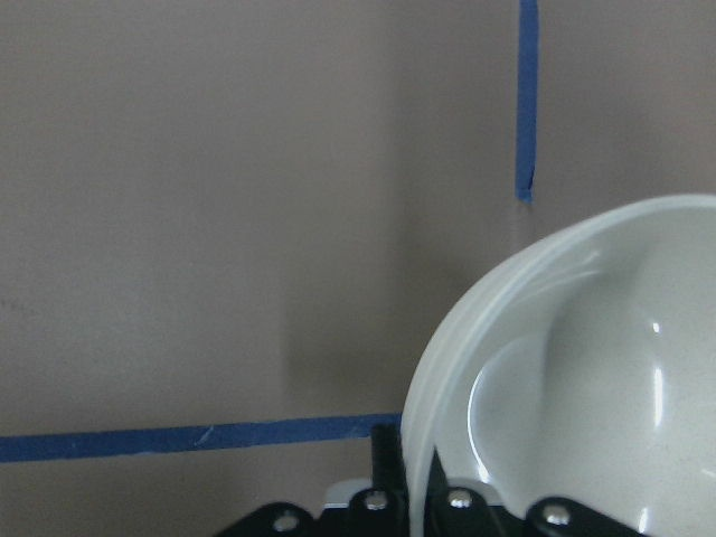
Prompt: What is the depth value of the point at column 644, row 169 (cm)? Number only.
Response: 23.8

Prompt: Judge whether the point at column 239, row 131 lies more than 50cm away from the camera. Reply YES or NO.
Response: NO.

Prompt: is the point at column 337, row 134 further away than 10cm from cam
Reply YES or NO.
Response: YES.

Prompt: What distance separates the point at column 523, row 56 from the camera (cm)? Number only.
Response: 22.4

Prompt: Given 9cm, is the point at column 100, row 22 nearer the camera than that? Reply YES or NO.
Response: NO.

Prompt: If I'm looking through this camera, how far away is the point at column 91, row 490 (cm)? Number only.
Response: 19.5

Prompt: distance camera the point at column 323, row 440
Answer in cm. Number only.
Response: 21.2

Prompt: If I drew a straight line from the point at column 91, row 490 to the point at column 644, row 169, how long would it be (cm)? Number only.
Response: 26.9

